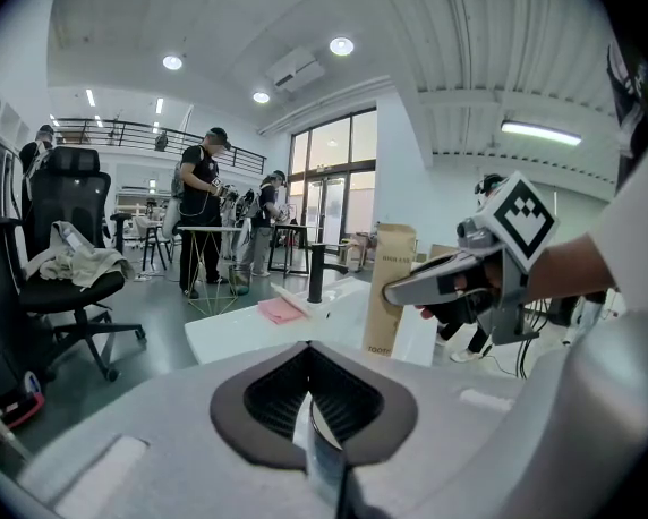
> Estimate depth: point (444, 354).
1.34 meters
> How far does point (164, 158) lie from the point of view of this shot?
3.18 meters
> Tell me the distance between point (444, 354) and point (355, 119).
5.81 meters
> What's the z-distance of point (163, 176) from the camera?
3.40 meters
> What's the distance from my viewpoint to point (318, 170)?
5.02 meters
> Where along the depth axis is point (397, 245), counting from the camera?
0.19 meters
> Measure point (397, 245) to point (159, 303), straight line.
1.79 meters
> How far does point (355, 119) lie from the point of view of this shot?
4.22 meters
